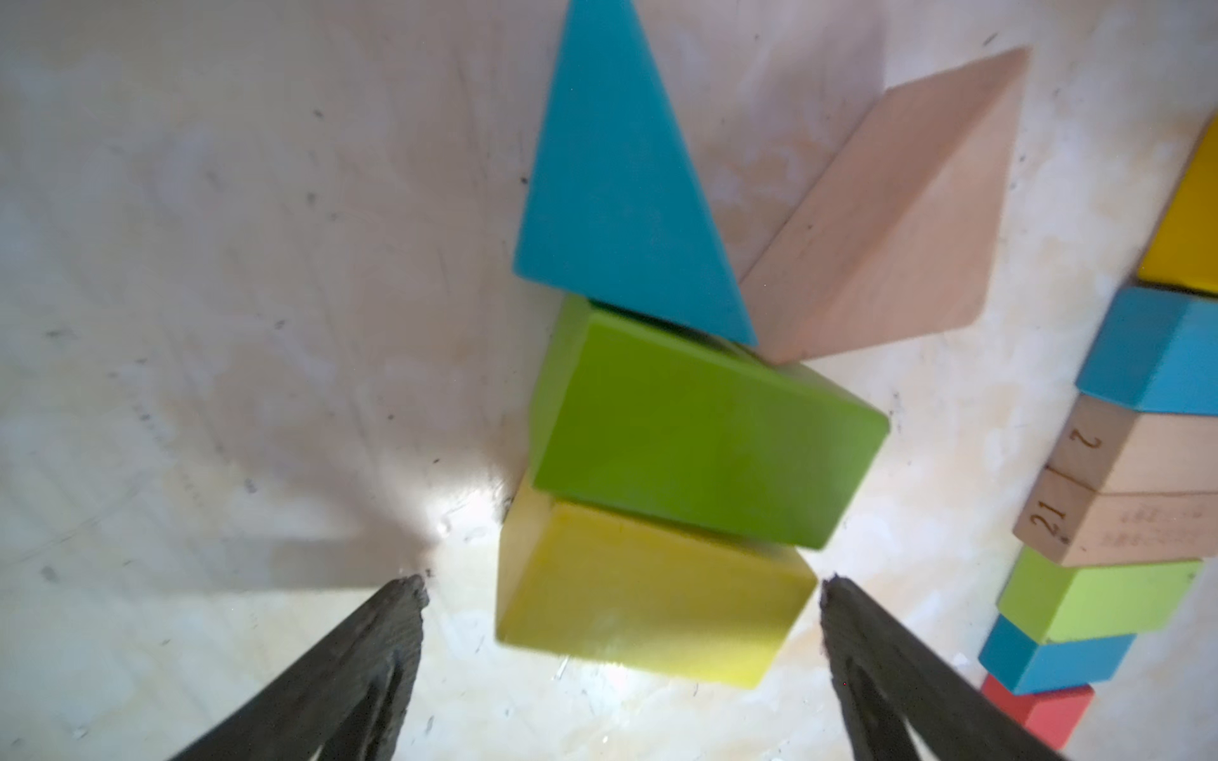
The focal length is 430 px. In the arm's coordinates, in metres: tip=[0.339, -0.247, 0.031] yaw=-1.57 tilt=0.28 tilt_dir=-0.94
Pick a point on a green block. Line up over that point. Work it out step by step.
Green block: pixel (705, 429)
Where the gripper would land: (612, 605)
Gap right in the image ≈ 0.013 m
Gap up in the image ≈ 0.046 m
Image right, in the arm's axes = (cos(yaw), sin(yaw)) = (cos(-1.57), sin(-1.57)) = (0.001, -1.000)
Image up, in the arm's axes = (-sin(yaw), cos(yaw)) = (1.000, 0.001)
Move = gap right × image right + gap up × image up = 0.013 × (0.001, -1.000) + 0.046 × (1.000, 0.001) = (0.046, -0.013) m
Target = tip + move = (0.339, -0.247) + (0.046, -0.013) = (0.385, -0.260) m
Length of the move = √(0.046² + (-0.013)²) = 0.048 m
Lined up already (within 0.02 m)? 0.048 ≥ 0.02, so no
